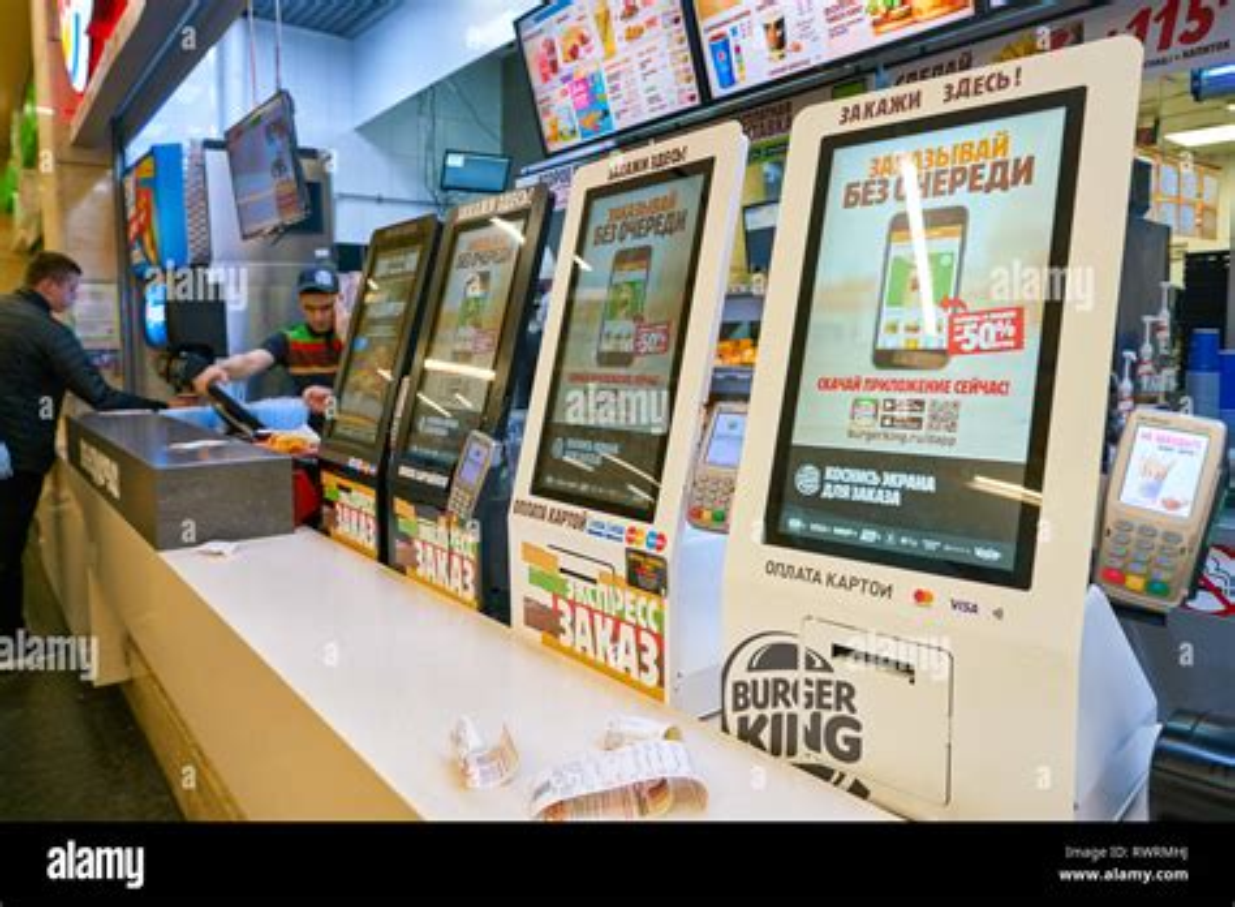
Looking at the black screen bezel at pixel (1046, 347), how wide is it?
[1] 0.32 m [2] 0.10 m [3] 0.14 m [4] 0.21 m
1

Which of the kiosk stand at pixel (944, 452) and the black screen bezel at pixel (1046, 347) is the physically bigger object?
[1] the black screen bezel [2] the kiosk stand
2

What's the camera's distance to the black screen bezel at pixel (1046, 347)?
[1] 0.84 m [2] 1.49 m
2

What distance separates the kiosk stand at pixel (944, 452) from the camera?
[1] 6.41 m [2] 1.56 m [3] 2.50 m [4] 4.00 m
2

